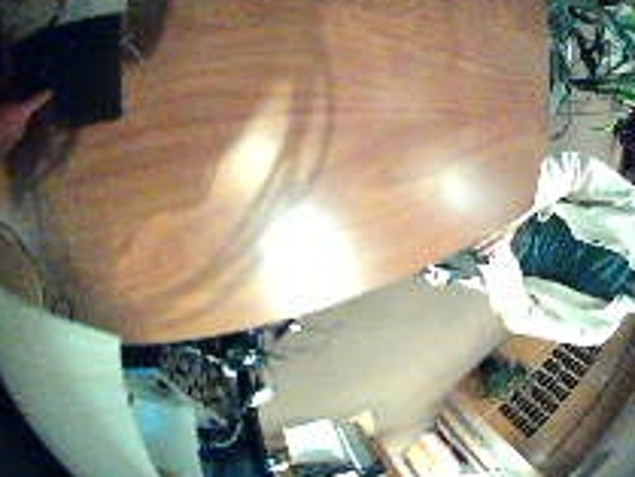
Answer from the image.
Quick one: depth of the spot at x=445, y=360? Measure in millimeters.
2350 mm, roughly.
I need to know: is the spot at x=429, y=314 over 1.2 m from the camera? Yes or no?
yes
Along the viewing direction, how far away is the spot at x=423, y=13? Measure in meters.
0.075 m from the camera.
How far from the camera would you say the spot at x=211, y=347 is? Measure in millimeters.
Maybe 681 mm.
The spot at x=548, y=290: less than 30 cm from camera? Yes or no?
no
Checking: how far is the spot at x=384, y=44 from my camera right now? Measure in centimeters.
Maybe 8.3 cm.
